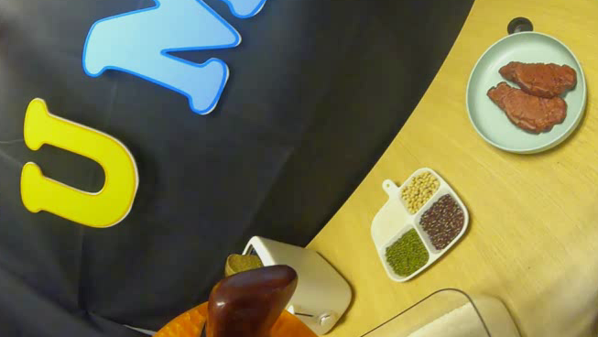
Q: Quick one: the surface at (x=18, y=55) nearer the lens than the surface at (x=8, y=231)?
A: yes
Q: What distance is the surface at (x=395, y=94) from the camera at?
A: 0.520 metres from the camera.
Q: Which is closer to where the photo was taken from, the surface at (x=204, y=294) or the surface at (x=276, y=146)?
A: Looks like the surface at (x=276, y=146).
Q: Tell me which of the surface at (x=433, y=300) and the surface at (x=268, y=222) is more distant from the lens.
A: The surface at (x=268, y=222), I'd say.
Q: The surface at (x=8, y=231) is how far from the surface at (x=268, y=222)?
A: Roughly 0.721 metres in a straight line.
